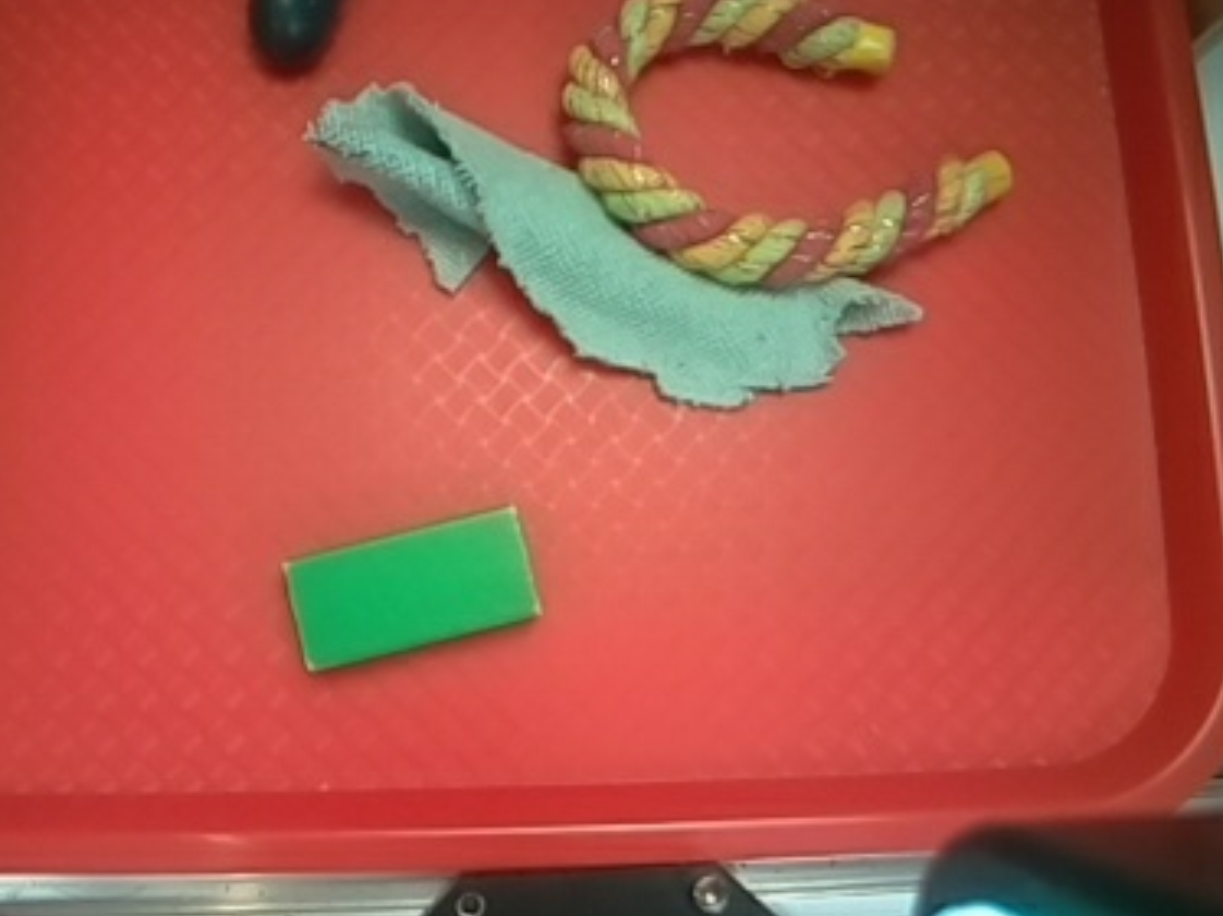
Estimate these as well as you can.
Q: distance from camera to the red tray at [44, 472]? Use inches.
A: 10.8 inches
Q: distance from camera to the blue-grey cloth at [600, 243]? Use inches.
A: 10.4 inches
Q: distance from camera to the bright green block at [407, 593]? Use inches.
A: 10.5 inches
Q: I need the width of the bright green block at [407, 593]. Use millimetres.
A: 28 millimetres
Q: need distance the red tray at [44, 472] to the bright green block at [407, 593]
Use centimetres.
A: 9.9 centimetres
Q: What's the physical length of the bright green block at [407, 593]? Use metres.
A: 0.061 metres
